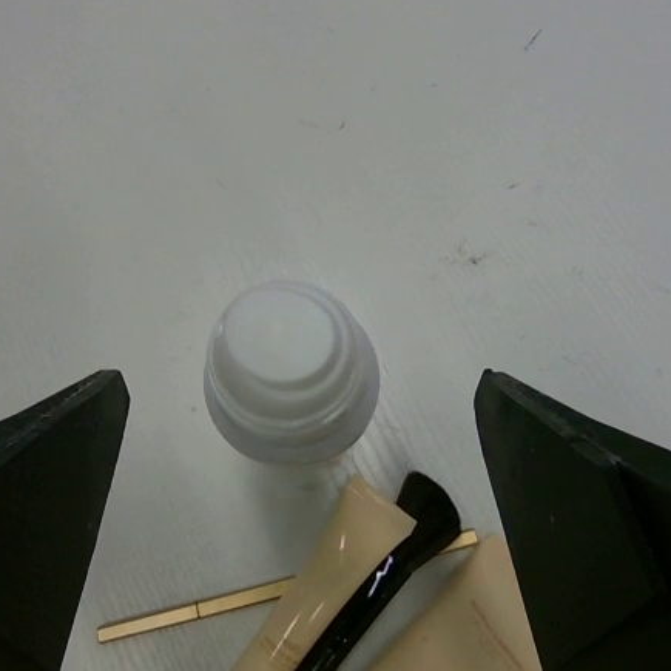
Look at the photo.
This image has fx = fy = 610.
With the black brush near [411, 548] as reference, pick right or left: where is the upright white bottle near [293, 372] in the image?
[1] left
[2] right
1
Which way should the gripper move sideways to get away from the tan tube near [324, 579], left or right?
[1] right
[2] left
2
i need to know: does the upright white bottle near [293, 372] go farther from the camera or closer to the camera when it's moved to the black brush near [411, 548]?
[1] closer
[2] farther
2
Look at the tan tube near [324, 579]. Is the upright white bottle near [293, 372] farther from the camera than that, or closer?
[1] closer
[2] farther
1
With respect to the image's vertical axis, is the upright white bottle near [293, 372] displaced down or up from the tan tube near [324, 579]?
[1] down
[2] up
2
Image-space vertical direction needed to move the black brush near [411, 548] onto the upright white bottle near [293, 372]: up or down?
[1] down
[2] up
2
